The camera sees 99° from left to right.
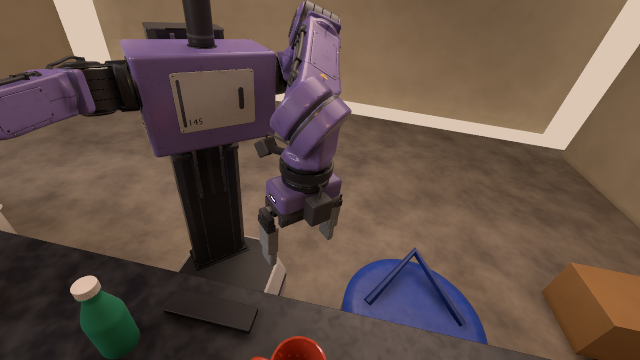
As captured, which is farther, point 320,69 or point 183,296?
point 183,296

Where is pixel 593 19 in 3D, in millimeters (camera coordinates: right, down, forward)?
(3006, -1764, 3033)

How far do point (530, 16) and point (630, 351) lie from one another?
3.350m

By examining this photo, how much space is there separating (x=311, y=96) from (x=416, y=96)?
12.900 feet

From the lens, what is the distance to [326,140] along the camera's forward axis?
1.000 ft

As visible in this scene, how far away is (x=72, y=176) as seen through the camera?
2043 millimetres

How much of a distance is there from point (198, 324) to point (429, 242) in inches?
65.73

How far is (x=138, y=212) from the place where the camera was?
1.823 metres

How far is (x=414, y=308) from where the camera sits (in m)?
1.062

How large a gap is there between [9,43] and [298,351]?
4549 millimetres

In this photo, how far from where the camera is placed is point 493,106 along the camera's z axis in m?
3.712

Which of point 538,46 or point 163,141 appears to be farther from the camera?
point 538,46

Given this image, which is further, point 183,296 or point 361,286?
point 361,286

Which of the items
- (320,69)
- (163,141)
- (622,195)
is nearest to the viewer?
(320,69)

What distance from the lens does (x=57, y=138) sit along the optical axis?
243.0 cm

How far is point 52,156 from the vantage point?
221.3 cm

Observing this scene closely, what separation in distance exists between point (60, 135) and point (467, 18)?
172.60 inches

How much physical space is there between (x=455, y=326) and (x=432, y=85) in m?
3.389

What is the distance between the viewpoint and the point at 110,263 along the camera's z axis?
0.636m

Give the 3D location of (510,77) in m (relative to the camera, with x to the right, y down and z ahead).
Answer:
(2.407, -1.295, 3.486)

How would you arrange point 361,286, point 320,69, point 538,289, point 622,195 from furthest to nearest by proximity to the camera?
1. point 622,195
2. point 538,289
3. point 361,286
4. point 320,69

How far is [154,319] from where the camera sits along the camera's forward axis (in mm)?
547

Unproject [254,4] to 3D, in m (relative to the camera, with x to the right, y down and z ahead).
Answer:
(-0.842, -2.255, 3.546)
